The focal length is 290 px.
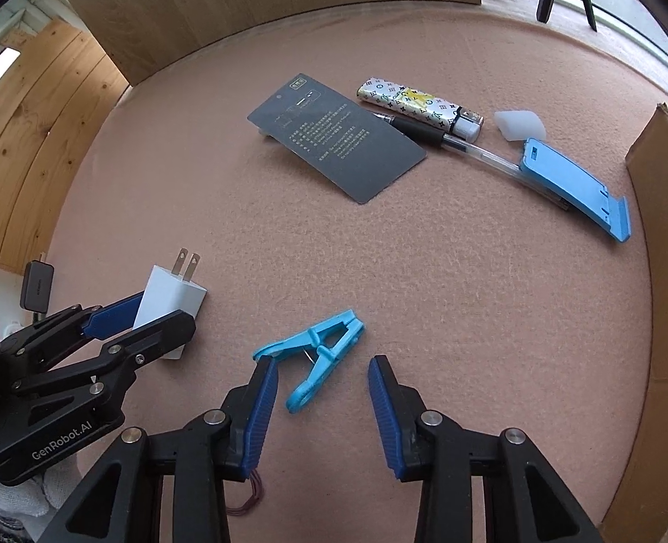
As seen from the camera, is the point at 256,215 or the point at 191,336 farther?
the point at 256,215

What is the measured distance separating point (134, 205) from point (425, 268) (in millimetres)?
246

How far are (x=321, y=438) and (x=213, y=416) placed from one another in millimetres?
68

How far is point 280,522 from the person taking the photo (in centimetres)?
10.9

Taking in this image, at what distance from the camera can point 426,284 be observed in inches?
5.07

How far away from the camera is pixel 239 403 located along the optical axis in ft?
0.270

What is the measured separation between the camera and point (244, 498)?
0.118 m

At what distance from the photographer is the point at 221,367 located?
0.471 feet

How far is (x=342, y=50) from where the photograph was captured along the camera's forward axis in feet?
0.645

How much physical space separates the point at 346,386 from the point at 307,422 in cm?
2.7

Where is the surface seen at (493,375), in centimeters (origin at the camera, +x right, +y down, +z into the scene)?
(7.3, 4.6, 10.9)

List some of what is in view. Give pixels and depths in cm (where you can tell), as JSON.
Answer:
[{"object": "dark card", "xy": [334, 134], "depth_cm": 15.1}, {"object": "cardboard box", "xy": [654, 245]}, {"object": "patterned lighter", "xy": [413, 103], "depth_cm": 14.8}, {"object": "light blue clothes peg", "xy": [320, 352], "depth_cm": 12.0}, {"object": "white cap", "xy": [519, 125], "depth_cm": 12.7}, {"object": "pen", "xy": [459, 146], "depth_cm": 13.8}]

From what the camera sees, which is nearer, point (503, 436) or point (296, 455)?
point (503, 436)

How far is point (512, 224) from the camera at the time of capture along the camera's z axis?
125 mm

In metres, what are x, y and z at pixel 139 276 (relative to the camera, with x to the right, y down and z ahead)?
(-0.148, 0.001, 0.182)

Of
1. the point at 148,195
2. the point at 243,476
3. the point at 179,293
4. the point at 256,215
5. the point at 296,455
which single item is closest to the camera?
the point at 243,476

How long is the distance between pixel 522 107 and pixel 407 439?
0.208m

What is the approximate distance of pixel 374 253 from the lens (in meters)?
0.140
